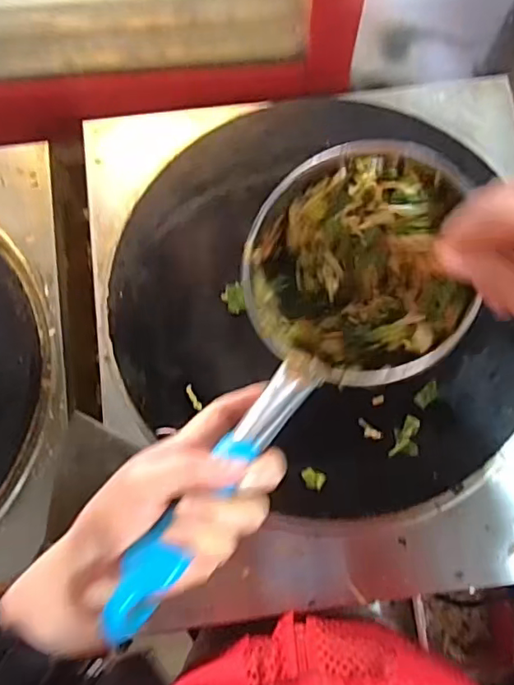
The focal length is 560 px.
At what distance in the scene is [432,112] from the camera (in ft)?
1.908

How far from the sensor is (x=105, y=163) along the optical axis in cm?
58.1

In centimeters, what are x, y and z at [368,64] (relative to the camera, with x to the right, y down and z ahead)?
(13.8, -34.2, 71.5)

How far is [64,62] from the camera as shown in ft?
2.037

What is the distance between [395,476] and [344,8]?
17.63 inches

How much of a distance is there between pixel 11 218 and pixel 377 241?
369 millimetres

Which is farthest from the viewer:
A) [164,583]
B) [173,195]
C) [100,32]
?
[100,32]

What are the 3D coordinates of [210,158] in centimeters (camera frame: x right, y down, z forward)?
(-4.3, -17.3, 54.7)

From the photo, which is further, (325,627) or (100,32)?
(100,32)

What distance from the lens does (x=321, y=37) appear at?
588 mm

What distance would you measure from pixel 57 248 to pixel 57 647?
387 mm

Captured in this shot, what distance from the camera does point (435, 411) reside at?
47.5cm

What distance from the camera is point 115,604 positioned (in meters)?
0.271

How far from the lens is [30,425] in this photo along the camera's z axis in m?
0.517

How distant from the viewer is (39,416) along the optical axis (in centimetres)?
51.9

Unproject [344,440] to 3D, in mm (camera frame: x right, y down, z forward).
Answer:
(75, 84, 470)

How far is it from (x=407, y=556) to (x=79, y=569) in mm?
567

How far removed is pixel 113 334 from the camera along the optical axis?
0.505 m

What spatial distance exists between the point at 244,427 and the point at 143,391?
0.582ft

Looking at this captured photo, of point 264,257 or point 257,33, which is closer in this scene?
point 264,257

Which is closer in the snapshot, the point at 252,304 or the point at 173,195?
the point at 252,304

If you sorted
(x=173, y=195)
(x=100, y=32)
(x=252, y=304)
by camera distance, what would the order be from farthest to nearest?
(x=100, y=32), (x=173, y=195), (x=252, y=304)

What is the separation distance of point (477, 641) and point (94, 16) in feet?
3.924
